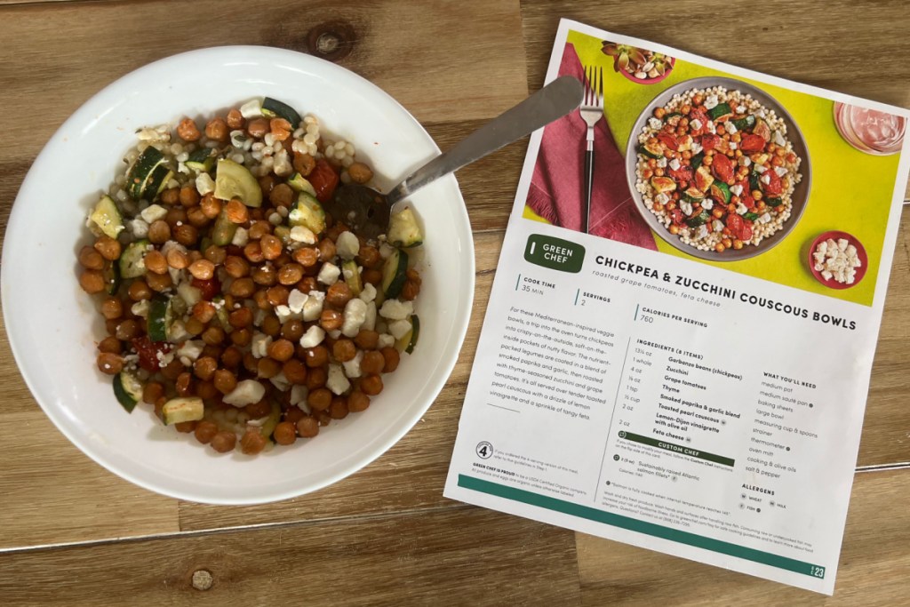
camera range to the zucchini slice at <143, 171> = 42.5 centimeters
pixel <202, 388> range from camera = 42.4 centimeters
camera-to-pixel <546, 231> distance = 49.3 centimeters
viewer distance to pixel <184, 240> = 43.1 centimeters
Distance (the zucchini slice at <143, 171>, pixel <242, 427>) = 14.8 centimeters
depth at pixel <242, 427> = 42.9 centimeters
